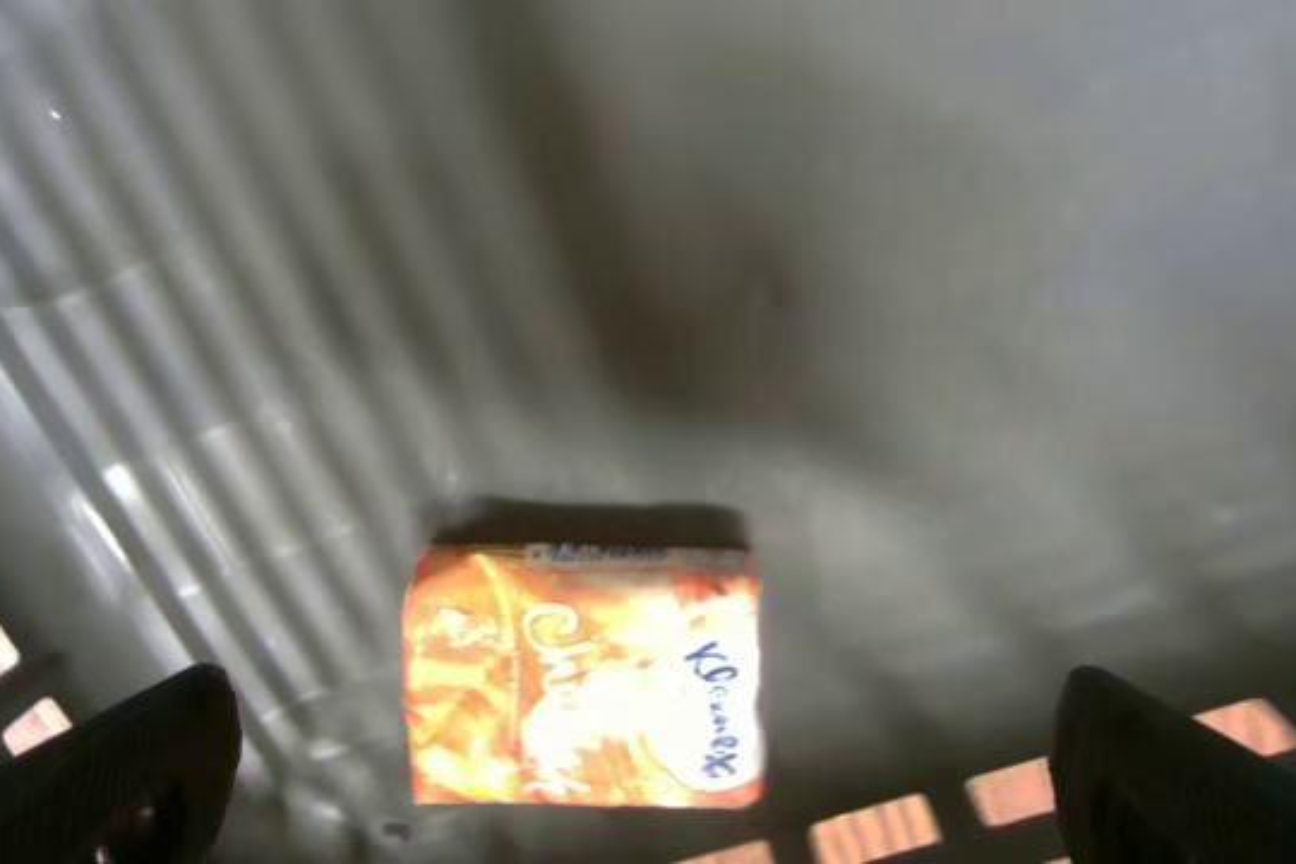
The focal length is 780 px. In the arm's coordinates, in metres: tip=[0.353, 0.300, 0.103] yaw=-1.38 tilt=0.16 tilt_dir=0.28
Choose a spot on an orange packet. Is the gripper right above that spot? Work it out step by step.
Orange packet: at (577, 644)
Going straight down, the gripper lands at: (632, 478)
Offset right in the image ~ -0.011 m
Offset up in the image ~ -0.026 m
Image right, in the arm's axes = (cos(yaw), sin(yaw)) = (cos(-1.38), sin(-1.38)) = (0.190, -0.982)
Image up, in the arm's axes = (-sin(yaw), cos(yaw)) = (0.982, 0.190)
Move = offset right * image right + offset up * image up = -0.011 * (0.190, -0.982) + (-0.026) * (0.982, 0.190) = (-0.028, 0.006) m
Goal = tip + move = (0.353, 0.300) + (-0.028, 0.006) = (0.325, 0.306) m
Distance to move = sqrt((-0.028)**2 + 0.006**2) = 0.029 m
Lined up (within 0.02 m)? 0.029 >= 0.02, so no
